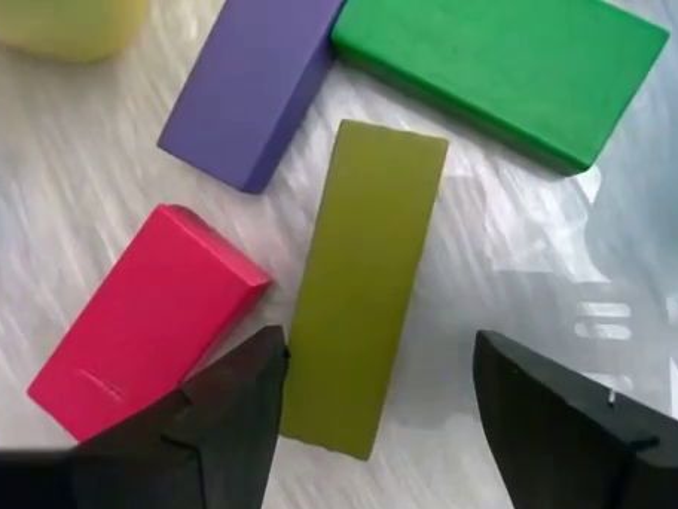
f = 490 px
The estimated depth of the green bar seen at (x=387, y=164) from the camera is 9.9 centimeters.
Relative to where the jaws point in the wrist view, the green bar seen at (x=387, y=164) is 4.1 centimeters up.
